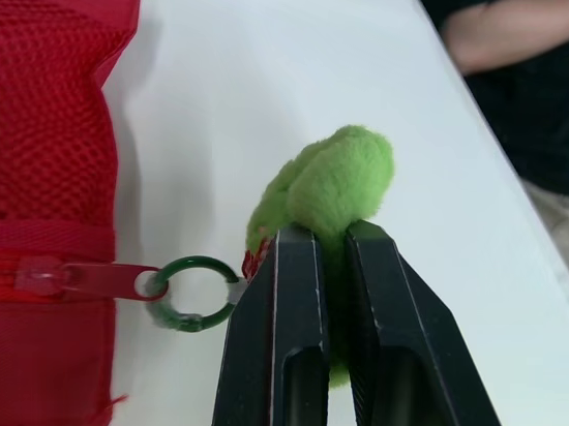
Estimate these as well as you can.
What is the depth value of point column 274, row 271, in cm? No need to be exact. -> It's roughly 7 cm from the lens.
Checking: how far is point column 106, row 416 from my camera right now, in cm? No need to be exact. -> I'd say 11 cm.
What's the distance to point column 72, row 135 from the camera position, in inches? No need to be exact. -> 6 in or so.
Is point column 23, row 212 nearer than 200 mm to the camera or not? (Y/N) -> Y
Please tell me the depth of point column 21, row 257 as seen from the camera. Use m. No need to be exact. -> I'd estimate 0.11 m.
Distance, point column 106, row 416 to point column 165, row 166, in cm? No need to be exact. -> That's roughly 11 cm.
